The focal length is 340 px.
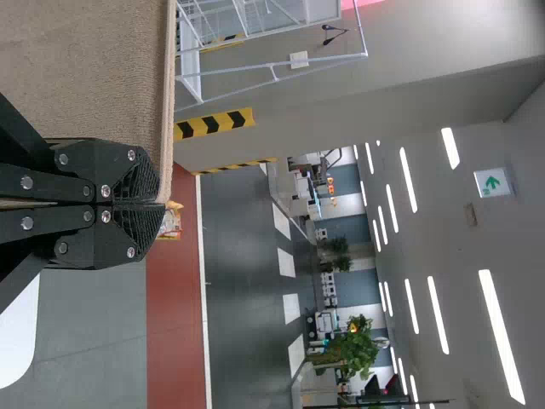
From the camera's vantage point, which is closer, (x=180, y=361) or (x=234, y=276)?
(x=180, y=361)

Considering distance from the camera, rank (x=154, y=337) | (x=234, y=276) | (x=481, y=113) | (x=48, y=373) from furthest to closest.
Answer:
(x=234, y=276)
(x=481, y=113)
(x=154, y=337)
(x=48, y=373)

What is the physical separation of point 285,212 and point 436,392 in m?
4.92

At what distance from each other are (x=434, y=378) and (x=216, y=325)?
5667 millimetres

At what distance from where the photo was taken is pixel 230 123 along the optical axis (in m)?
2.32

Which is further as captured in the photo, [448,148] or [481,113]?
[448,148]

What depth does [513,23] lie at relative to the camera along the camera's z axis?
201.9cm

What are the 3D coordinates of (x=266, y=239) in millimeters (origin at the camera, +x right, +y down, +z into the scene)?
(-164, 638, 5872)

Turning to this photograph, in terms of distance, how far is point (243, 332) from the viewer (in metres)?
3.87

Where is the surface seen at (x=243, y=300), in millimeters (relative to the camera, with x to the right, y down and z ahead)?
(-402, 1186, 4056)

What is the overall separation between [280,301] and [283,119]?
4.53 m

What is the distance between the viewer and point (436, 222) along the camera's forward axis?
5076 mm

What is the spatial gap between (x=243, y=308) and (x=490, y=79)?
3297 millimetres

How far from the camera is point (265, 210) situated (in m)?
6.07

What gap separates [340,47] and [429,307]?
5627 mm

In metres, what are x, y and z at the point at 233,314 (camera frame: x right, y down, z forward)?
(-0.467, 1.233, 3.670)

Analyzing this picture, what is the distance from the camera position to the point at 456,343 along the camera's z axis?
496.0cm

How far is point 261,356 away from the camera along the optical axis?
4.41m

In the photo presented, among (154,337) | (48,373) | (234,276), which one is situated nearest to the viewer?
(48,373)

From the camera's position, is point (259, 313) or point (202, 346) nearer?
point (202, 346)

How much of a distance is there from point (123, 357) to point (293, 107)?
1.80 m

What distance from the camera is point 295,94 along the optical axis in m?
2.23

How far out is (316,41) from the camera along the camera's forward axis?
2.29 m
